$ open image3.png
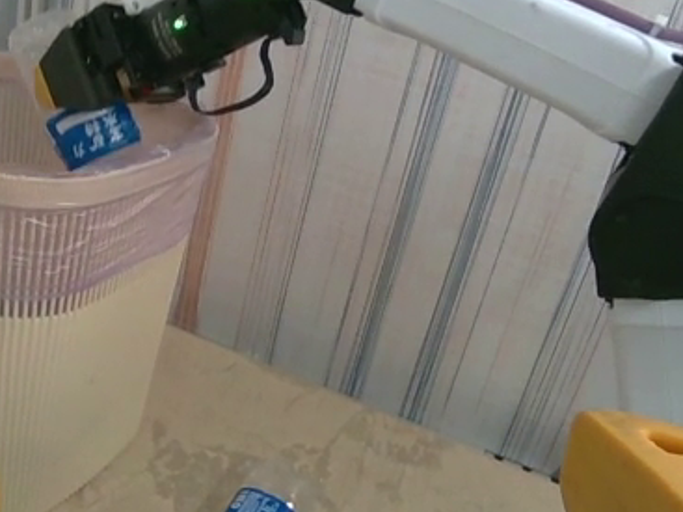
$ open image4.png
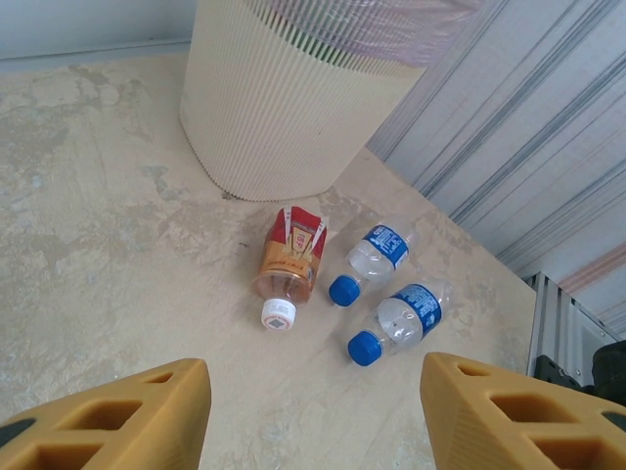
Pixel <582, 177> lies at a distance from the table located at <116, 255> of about 67.4 cm.
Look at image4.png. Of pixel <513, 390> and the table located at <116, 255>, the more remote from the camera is the table located at <116, 255>.
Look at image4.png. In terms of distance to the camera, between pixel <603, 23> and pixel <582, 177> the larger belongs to pixel <582, 177>.
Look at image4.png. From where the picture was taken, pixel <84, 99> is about 45.3 cm away.
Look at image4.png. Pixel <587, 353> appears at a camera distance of 59.9 cm.
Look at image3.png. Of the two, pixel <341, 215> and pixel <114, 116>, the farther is pixel <341, 215>.
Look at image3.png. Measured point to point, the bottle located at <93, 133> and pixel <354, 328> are 43.9 cm apart.
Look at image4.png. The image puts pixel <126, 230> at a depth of 37.0 cm.
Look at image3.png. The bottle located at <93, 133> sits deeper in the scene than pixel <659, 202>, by 10.9 cm.
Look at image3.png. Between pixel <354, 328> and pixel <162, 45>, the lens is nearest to pixel <162, 45>.
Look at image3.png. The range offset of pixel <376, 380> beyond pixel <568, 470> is 77.5 cm.
